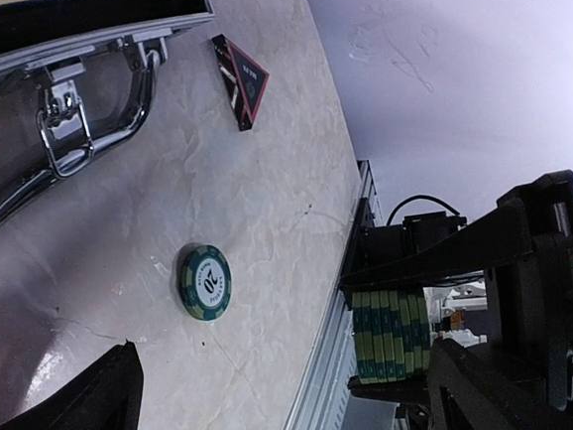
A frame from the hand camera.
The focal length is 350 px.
[request] In the gripper's own frame, where vertically is the case handle seen at column 113, row 139 compared with the gripper's line of pointing? Reply in plain English.
[reply] For the arm to point straight at the case handle seen at column 113, row 139, its up/down shift in the gripper's own frame is 4.9 centimeters up.
[request] Relative to the TCP, is the case handle seen at column 113, row 139 off to the right? True or false?
[reply] False.
[request] Along the approach axis only, how far from the fingertips to the case handle seen at column 113, row 139? Reply in plain English.
[reply] The along-axis distance from the fingertips to the case handle seen at column 113, row 139 works out to 6.3 centimeters.
[request] Please tell me how far I should go up or down in the gripper's frame to center on the dark triangular marker seen at column 243, row 79. Reply in plain English.
[reply] The TCP, moving up or down in the tool frame to center on the dark triangular marker seen at column 243, row 79, needs to go 5.4 centimeters up.
